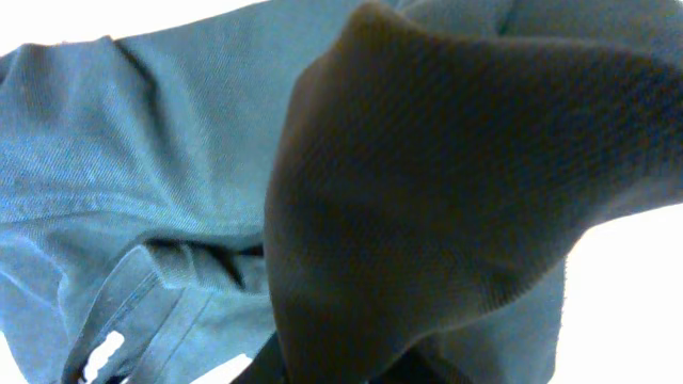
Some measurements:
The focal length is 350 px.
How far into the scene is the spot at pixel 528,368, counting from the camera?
168 mm

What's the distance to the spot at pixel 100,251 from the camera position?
160 mm

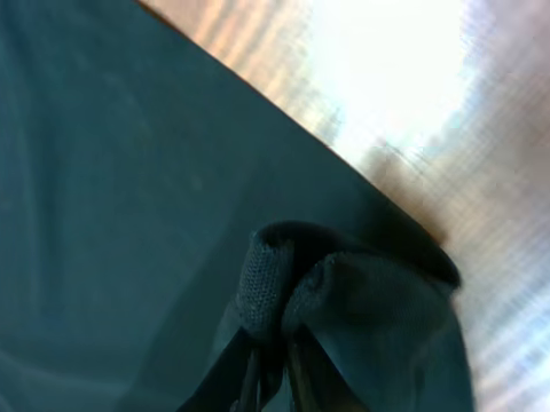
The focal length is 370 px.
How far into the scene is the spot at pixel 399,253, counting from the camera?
143 mm

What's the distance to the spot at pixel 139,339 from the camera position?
235 mm

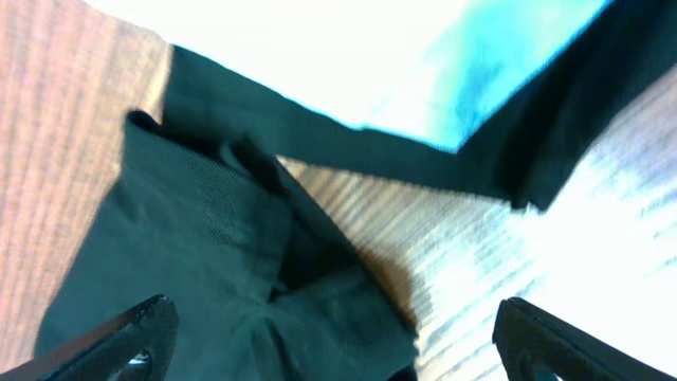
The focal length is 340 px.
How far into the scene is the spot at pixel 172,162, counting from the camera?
148 mm

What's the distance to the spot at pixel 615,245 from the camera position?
123 mm

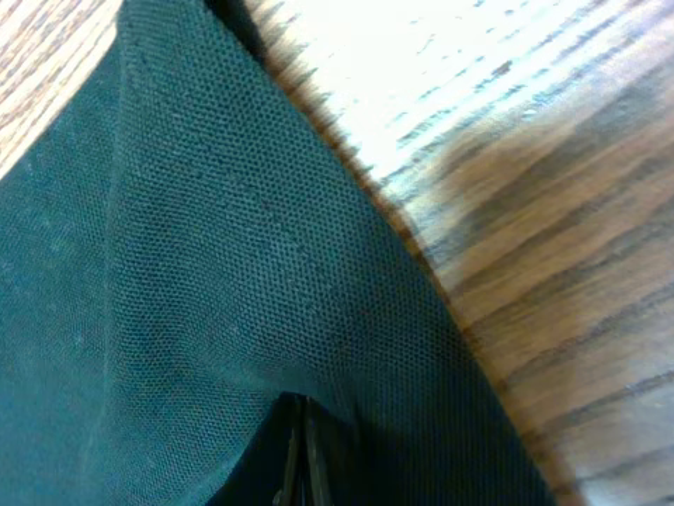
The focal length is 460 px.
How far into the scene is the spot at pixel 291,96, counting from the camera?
90 mm

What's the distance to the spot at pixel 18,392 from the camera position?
131 mm

